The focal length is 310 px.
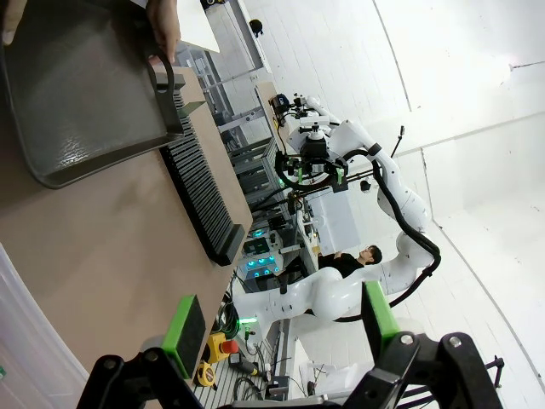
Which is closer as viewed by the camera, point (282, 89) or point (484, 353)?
point (484, 353)

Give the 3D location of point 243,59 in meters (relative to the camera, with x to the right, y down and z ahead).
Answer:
(-0.356, -1.894, 3.590)

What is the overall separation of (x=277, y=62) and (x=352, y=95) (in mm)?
1095

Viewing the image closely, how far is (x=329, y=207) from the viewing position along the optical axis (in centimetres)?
277.8

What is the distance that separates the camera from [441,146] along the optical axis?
3.999 metres

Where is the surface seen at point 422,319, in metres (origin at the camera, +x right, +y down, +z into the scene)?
(1.687, 1.232, 3.029)

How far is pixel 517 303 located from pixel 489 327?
454mm

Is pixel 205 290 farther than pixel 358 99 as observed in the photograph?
No

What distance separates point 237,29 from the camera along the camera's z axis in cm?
340.5

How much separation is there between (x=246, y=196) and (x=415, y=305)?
92.98 inches

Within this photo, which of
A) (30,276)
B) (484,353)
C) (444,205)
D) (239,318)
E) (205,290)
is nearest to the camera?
(30,276)

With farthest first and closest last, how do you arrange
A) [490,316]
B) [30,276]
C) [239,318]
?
[490,316], [239,318], [30,276]

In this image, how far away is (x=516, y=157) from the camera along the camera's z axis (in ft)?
12.527

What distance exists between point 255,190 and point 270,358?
5.279 feet

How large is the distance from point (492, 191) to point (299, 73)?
11.788ft

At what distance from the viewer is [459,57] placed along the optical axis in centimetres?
335.3

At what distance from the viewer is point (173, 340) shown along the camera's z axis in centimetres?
11.3

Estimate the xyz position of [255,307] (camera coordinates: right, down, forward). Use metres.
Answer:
(-0.054, 0.328, 0.997)

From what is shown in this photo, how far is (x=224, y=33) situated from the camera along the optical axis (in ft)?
11.331

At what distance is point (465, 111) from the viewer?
3688 millimetres

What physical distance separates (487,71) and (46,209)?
12.003 ft

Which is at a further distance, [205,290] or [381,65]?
[381,65]

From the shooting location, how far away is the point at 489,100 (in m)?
3.531
